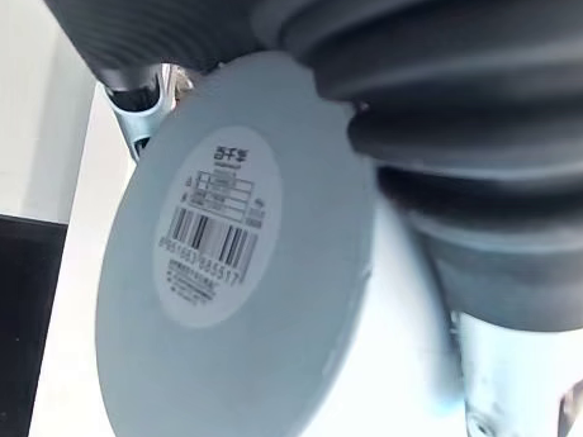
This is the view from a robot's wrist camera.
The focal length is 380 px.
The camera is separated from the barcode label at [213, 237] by 0.083 m.
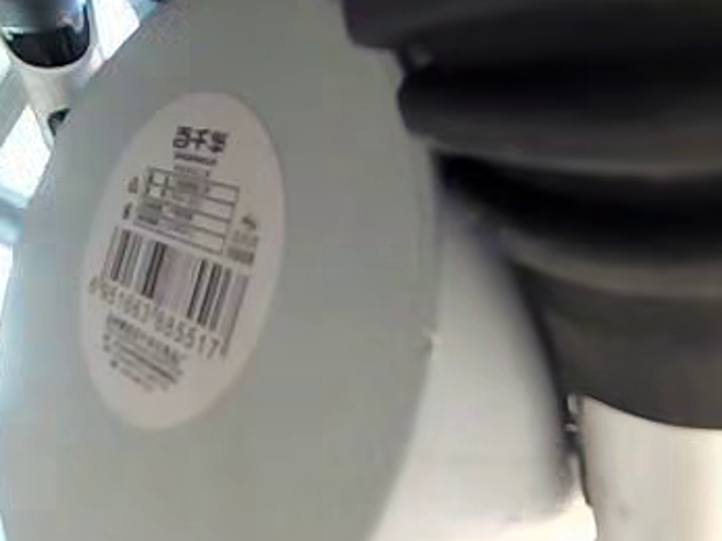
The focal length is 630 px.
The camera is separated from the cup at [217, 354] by 0.074 m.
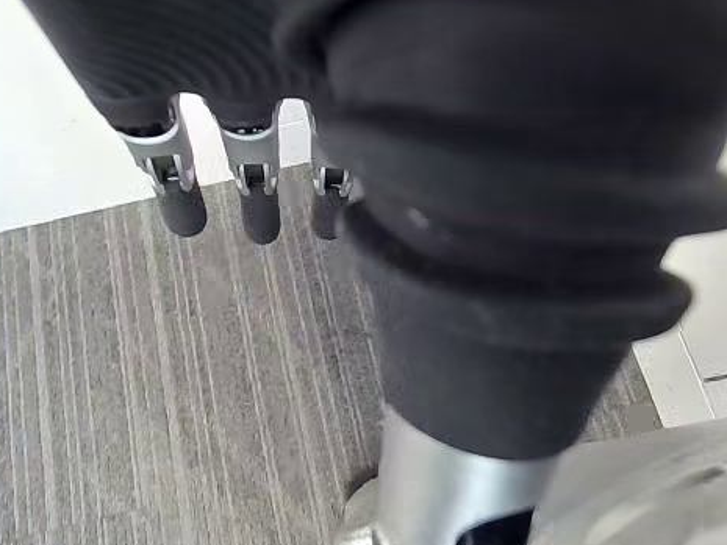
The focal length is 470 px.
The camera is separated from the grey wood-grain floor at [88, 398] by 0.639 m.
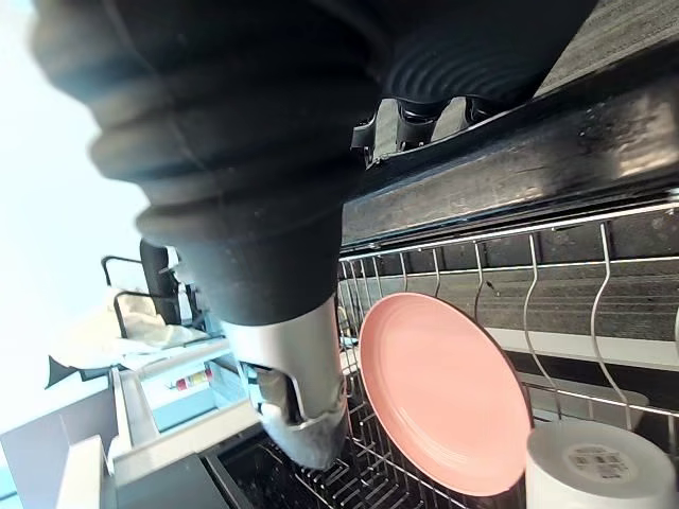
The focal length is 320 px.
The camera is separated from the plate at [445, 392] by 0.341 m.
